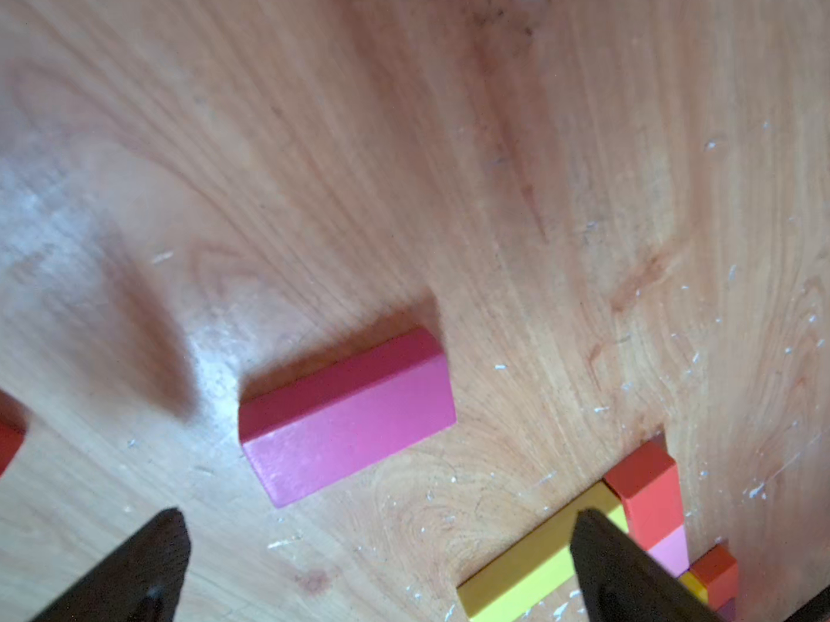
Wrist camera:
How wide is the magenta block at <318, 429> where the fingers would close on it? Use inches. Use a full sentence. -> For the magenta block at <318, 429>, the width is 1.2in.
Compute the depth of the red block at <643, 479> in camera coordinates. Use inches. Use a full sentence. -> The red block at <643, 479> appears at a camera distance of 7.4in.
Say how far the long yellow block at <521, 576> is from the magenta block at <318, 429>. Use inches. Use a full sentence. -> Measured in 3D, the distance from the long yellow block at <521, 576> to the magenta block at <318, 429> is 5.7in.
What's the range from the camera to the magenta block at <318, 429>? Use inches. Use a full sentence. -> The distance between the lens and the magenta block at <318, 429> is 4.3in.
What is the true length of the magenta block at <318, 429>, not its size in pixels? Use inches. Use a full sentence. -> Along its longest axis, the magenta block at <318, 429> measures 2.3in.
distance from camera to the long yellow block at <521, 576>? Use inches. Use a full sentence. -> The z-distance from the camera to the long yellow block at <521, 576> is 7.4in.
